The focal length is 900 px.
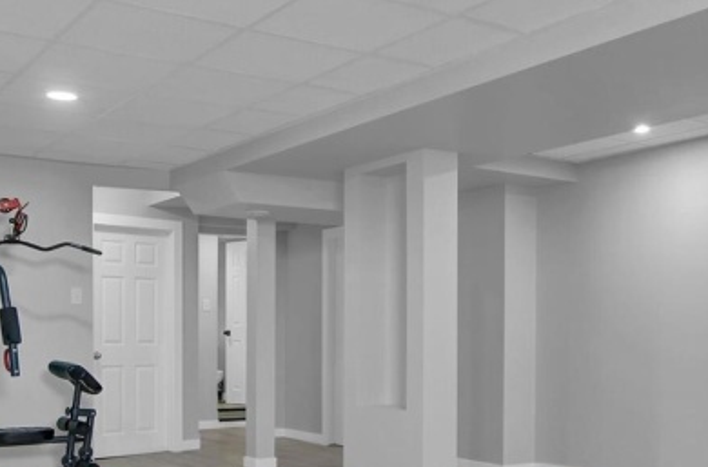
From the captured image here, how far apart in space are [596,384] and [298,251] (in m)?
3.81

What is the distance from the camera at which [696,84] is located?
13.7ft

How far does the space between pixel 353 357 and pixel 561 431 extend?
190 centimetres

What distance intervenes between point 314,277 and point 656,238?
3.88 metres

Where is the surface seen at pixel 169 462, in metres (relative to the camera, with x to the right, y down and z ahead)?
(-1.58, 1.97, 7.54)

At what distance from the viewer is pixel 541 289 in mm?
7171

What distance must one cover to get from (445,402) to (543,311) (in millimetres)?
1860

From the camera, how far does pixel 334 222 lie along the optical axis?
318 inches

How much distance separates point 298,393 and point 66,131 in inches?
173

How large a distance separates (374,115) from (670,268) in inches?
102

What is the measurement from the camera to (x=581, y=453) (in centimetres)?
671

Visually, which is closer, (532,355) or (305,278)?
(532,355)

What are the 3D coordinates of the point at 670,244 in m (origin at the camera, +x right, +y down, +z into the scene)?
(2.17, 0.09, 6.21)

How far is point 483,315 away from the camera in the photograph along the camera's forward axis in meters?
7.24

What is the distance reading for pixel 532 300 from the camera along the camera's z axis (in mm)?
7208

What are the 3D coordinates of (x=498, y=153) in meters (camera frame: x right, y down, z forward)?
(0.90, -0.49, 5.71)

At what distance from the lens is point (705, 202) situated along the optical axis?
6024mm

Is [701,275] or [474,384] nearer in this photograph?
[701,275]

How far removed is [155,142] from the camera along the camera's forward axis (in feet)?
20.0

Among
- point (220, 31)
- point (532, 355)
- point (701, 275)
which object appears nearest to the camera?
point (220, 31)

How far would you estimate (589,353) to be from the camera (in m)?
6.72

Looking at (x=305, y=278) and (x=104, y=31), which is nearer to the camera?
(x=104, y=31)

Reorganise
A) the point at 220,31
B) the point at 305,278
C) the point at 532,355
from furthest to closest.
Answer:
the point at 305,278
the point at 532,355
the point at 220,31
